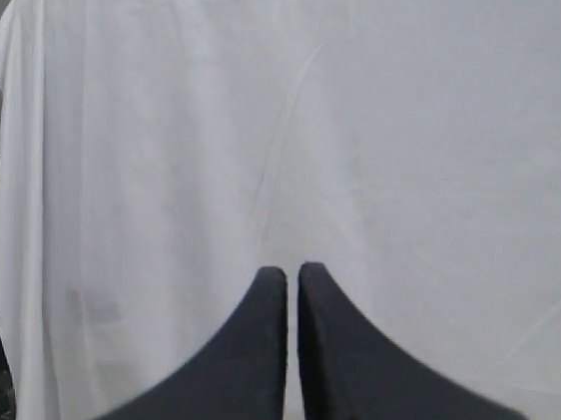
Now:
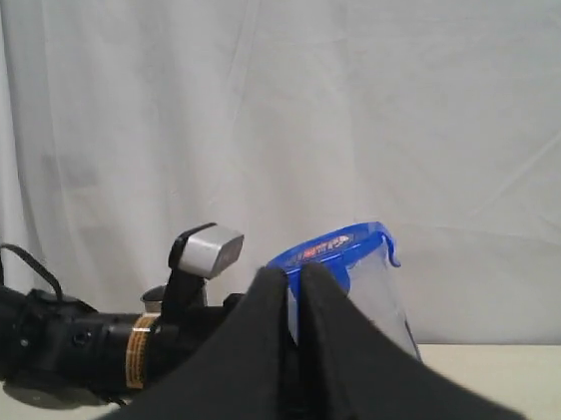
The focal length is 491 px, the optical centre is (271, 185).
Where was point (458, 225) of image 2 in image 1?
[482, 376]
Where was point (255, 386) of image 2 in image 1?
on the gripper
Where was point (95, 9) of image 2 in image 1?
[129, 156]
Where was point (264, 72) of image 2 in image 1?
[283, 217]
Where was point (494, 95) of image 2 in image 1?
[506, 247]
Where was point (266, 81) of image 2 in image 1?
[285, 225]
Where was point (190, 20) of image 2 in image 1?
[215, 168]
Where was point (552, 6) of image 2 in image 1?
[553, 168]
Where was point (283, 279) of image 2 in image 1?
on the gripper
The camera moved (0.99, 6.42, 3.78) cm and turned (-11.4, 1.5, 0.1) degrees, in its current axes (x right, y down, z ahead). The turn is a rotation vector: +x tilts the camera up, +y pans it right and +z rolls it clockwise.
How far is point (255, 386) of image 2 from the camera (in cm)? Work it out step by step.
In image 1: it moves with the camera, so can't triangulate
Depth by eye ~ 6.5 cm
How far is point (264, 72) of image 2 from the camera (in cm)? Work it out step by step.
In image 1: (283, 217)
Lens distortion: small
Without the rotation = (283, 217) rotated by (11.4, -1.5, -0.1) degrees = (270, 119)
Disparity in y = 119 - 72 = 47 px
Pixels from centre = 119 - 185 = -66 px
Depth = (focal length * move down - pixels from centre * move ahead) / disparity = (491 * 6.42 - (-66) * 3.78) / 47 = (3152.22 - (-249.48)) / 47 = 3401.7 / 47 = 72.4 cm
